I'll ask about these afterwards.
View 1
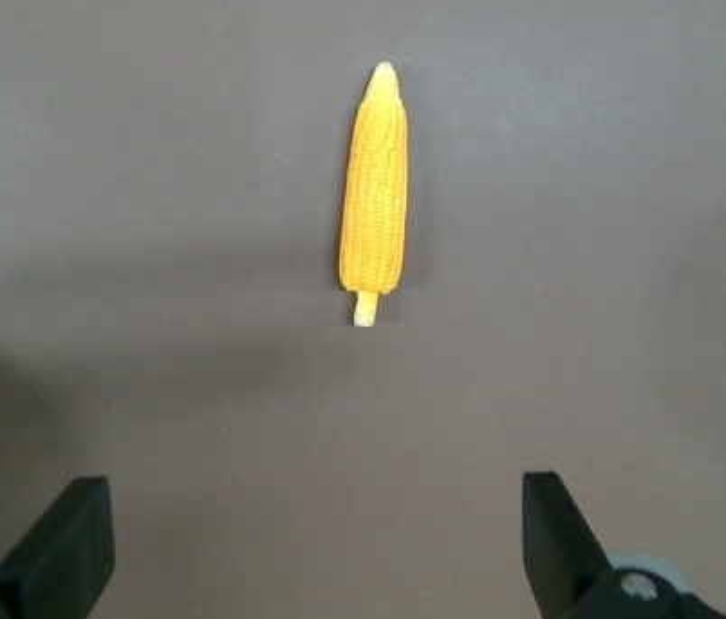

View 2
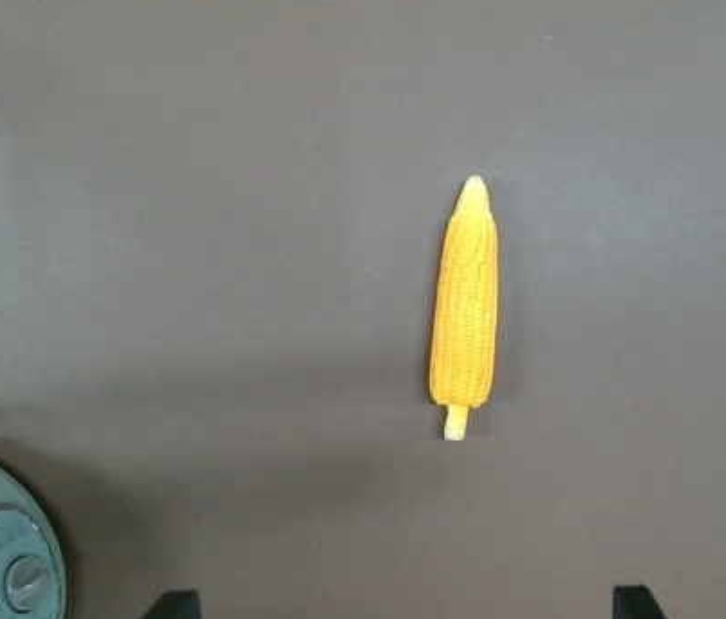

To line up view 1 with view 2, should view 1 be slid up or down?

Down.

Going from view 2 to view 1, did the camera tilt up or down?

Down.

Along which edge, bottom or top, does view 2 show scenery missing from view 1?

Top.

